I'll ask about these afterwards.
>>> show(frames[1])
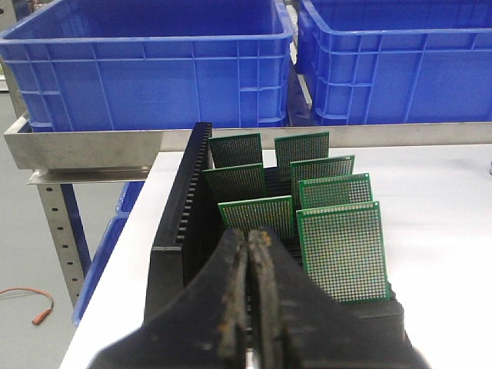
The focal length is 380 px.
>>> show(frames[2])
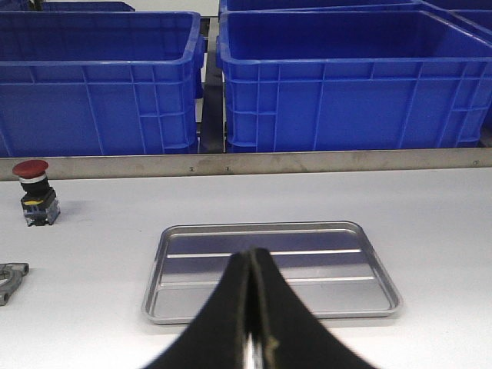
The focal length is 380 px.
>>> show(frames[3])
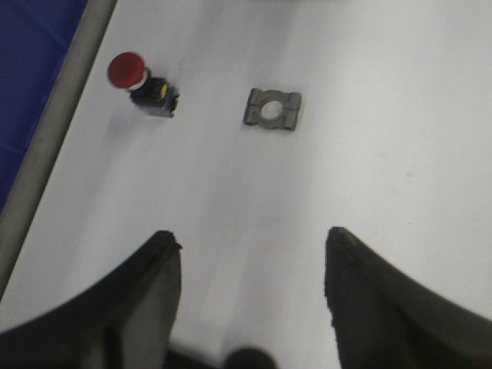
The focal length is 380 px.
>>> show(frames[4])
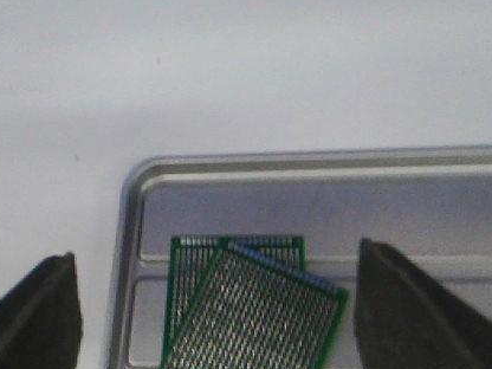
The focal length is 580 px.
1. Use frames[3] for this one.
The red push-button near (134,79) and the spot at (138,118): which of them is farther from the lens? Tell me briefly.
The more distant is the spot at (138,118).
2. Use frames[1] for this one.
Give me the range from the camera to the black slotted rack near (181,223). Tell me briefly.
The depth is 27.7 centimetres.
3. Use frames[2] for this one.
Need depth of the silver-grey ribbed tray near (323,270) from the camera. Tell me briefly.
Estimated at 39.7 centimetres.
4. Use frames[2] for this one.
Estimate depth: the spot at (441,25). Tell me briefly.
71.8 centimetres or so.
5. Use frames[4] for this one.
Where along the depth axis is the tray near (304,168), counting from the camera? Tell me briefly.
The tray near (304,168) sits about 27.6 centimetres away.
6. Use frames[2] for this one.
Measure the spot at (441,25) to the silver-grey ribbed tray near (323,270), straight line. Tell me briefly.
Best guess: 57.5 centimetres.
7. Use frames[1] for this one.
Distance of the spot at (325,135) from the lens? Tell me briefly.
It's roughly 40.7 centimetres from the lens.
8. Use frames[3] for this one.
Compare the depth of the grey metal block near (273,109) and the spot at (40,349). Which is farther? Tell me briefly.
The more distant is the grey metal block near (273,109).
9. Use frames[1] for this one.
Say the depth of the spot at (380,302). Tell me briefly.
I'd say 28.3 centimetres.
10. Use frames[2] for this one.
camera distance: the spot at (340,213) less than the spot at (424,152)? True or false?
true
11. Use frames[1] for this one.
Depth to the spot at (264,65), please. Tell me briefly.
Around 55.0 centimetres.
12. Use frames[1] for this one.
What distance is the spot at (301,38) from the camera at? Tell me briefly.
Somewhere near 76.5 centimetres.
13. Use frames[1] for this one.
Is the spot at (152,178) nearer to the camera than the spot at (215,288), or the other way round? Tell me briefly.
The spot at (215,288) is closer.
